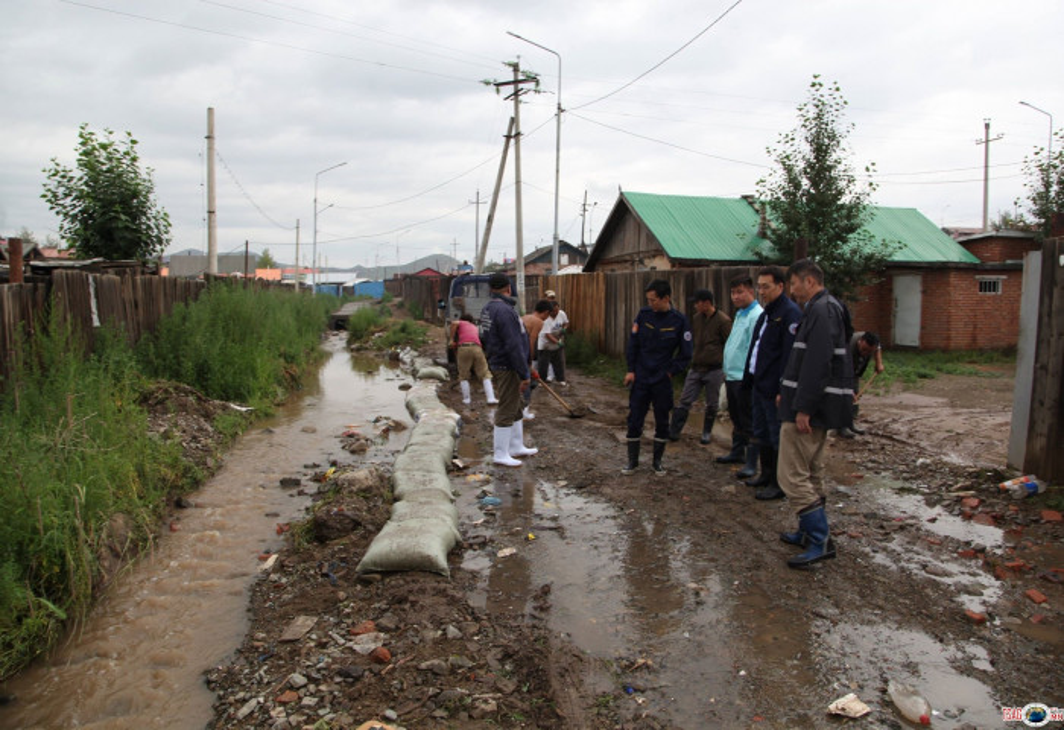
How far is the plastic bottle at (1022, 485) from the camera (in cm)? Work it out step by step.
Opposite edges: (1001, 491), (1043, 482)
Actual size ~ 32.1 cm
Size in the image = sqrt((1043 - 1001)**2 + (491 - 482)**2) = 43 px
Focal length ~ 690 px
Depth = focal length * actual size / size in the image = 690 * 32.1 / 43 = 515.1 cm
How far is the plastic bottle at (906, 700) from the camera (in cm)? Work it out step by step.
Opposite edges: (887, 683), (930, 723)
Actual size ~ 23.4 cm
Size in the image = sqrt((930 - 887)**2 + (723 - 683)**2) = 59 px
Depth = focal length * actual size / size in the image = 690 * 23.4 / 59 = 273.7 cm
